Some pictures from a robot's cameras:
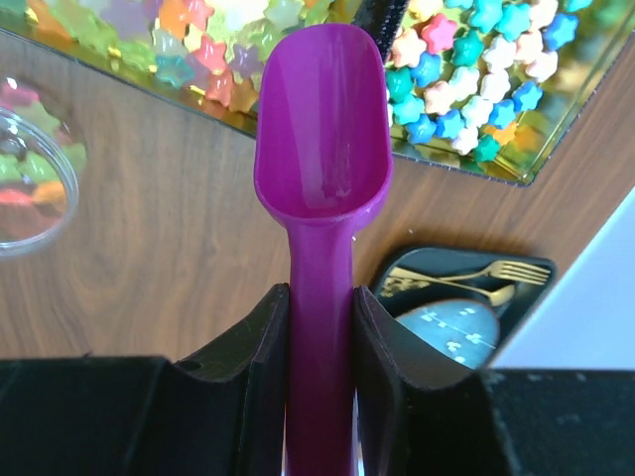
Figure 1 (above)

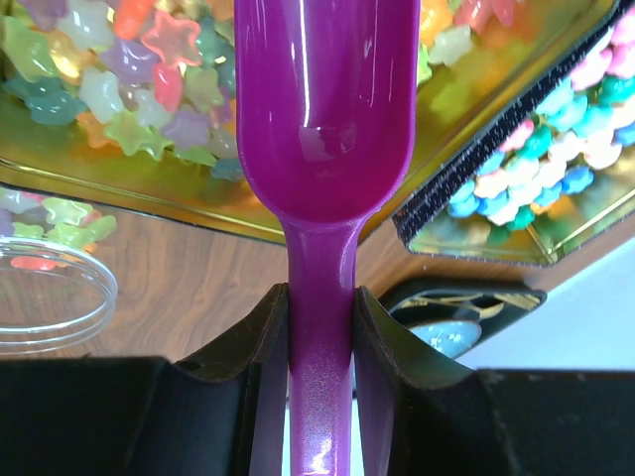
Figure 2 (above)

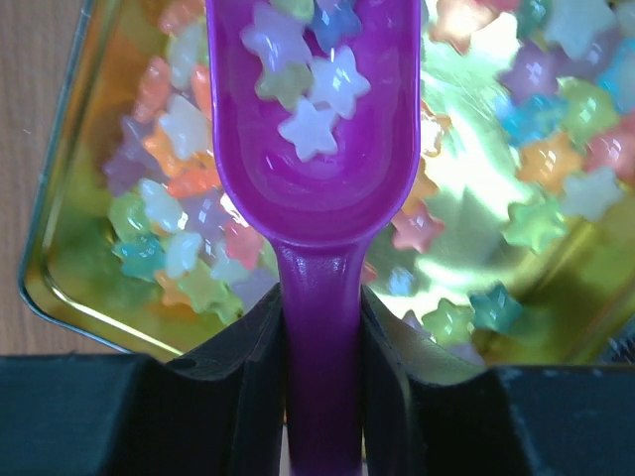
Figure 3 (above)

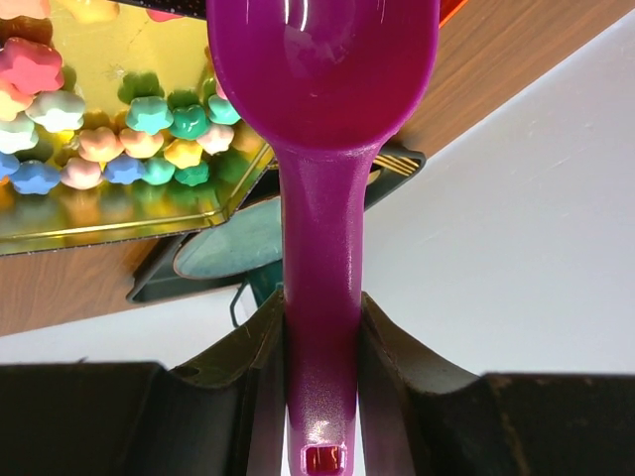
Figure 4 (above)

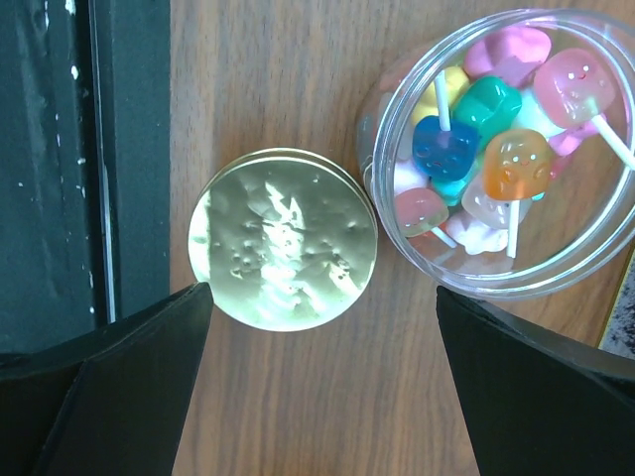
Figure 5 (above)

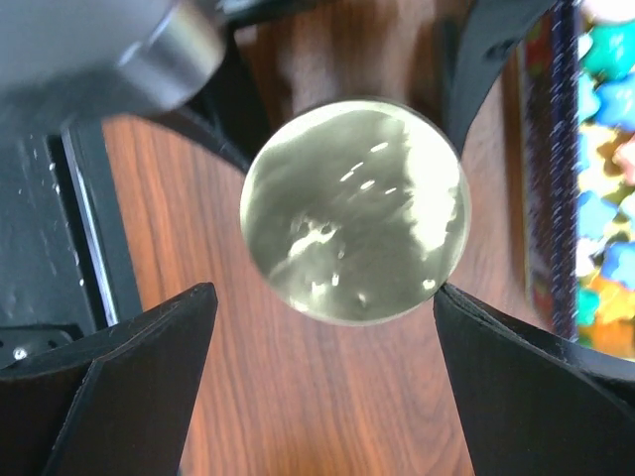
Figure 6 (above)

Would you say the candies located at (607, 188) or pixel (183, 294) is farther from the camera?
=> The candies located at (607, 188)
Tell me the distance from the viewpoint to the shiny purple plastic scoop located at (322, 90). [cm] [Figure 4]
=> Roughly 8.9 centimetres
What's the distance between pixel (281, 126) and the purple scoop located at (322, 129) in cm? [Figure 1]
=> Roughly 1.7 centimetres
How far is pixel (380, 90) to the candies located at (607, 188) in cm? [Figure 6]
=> Roughly 11.6 centimetres
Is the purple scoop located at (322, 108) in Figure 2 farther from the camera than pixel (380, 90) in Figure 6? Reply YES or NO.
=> NO
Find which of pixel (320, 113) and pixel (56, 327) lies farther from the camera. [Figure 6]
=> Pixel (56, 327)
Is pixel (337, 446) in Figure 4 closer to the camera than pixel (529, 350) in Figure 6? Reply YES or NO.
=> NO
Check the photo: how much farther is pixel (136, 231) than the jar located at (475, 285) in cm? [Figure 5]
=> Roughly 4.7 centimetres
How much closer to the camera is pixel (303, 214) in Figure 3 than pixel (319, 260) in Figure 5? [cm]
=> 7.2 centimetres
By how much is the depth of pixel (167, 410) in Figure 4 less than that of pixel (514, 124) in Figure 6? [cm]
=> 14.5 centimetres
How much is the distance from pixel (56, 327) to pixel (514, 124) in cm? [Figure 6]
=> Roughly 29.6 centimetres
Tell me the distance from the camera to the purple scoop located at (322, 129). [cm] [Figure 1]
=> Roughly 15.5 centimetres
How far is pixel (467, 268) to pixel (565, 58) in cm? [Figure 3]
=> Roughly 8.3 centimetres
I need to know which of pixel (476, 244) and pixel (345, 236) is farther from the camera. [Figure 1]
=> Pixel (476, 244)
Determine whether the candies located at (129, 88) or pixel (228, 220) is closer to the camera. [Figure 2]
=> The candies located at (129, 88)
